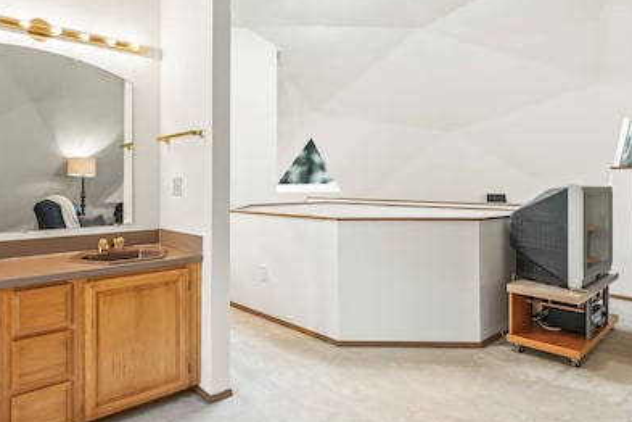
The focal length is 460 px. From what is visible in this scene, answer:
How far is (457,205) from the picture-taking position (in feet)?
20.8

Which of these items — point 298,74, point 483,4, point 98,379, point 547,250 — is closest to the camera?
point 98,379

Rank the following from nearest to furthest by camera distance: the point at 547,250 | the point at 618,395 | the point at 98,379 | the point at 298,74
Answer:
the point at 98,379, the point at 618,395, the point at 547,250, the point at 298,74

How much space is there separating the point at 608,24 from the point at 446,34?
5.15 ft

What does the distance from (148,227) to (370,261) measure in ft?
5.34

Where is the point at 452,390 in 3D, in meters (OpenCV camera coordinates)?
(0.78, 1.02, 2.86)

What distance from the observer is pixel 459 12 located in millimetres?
5115

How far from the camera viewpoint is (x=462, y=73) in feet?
18.6

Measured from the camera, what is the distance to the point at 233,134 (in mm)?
5601

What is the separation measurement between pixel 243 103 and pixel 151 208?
9.94 feet

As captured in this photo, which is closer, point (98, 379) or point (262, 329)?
point (98, 379)

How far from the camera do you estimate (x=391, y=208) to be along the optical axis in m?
6.36

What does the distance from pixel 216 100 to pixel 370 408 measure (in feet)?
6.15

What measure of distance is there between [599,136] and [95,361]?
5.54 metres

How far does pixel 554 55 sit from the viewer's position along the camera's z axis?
509 centimetres

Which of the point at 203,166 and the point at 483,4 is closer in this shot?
the point at 203,166

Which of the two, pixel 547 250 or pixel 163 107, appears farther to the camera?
pixel 547 250

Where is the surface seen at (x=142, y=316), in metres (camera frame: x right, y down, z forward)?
(-0.91, 0.54, 2.40)

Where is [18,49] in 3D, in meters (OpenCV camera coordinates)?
(-1.63, -0.88, 2.32)

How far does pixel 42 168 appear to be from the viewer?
2.47 metres

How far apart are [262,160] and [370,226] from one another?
2.71 metres

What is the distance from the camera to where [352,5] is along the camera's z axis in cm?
519

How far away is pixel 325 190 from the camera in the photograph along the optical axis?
7406 mm
